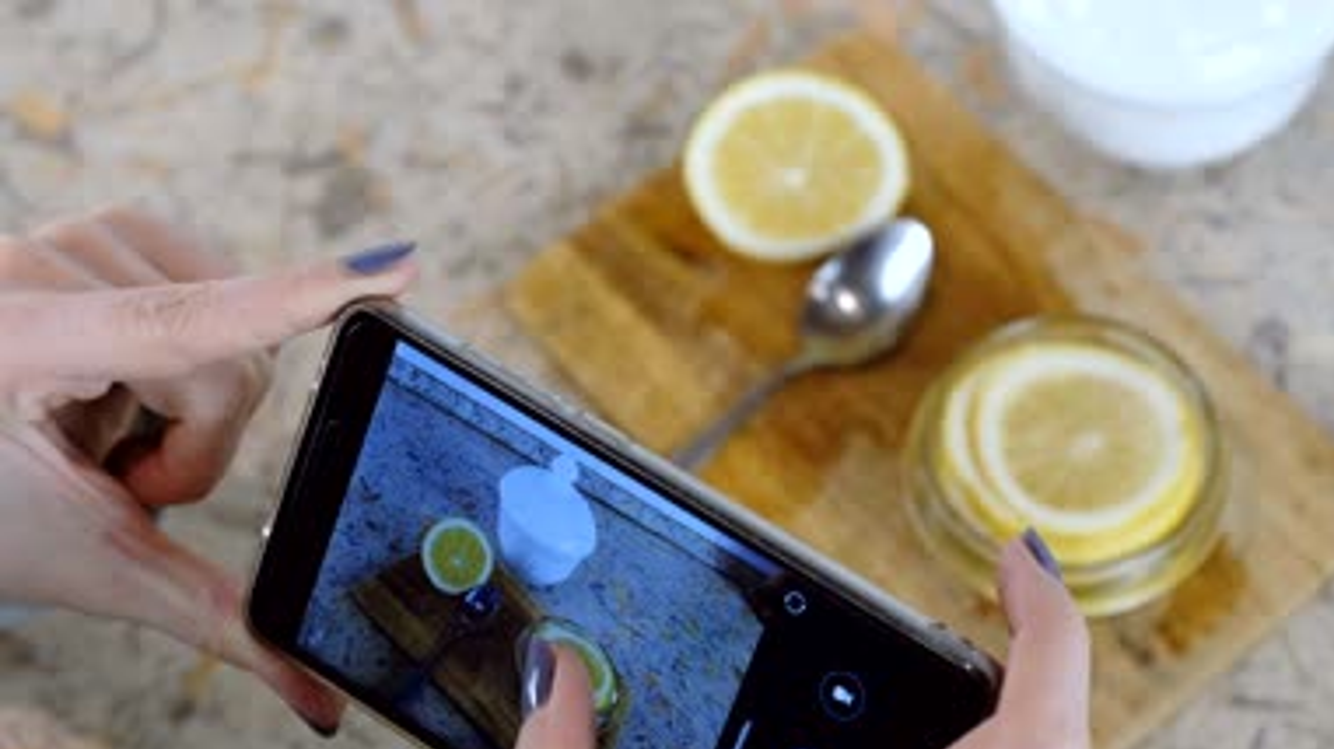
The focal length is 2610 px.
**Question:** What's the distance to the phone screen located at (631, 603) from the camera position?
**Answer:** ~54.7 centimetres

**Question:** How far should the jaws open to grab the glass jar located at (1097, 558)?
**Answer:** ~7.7 centimetres

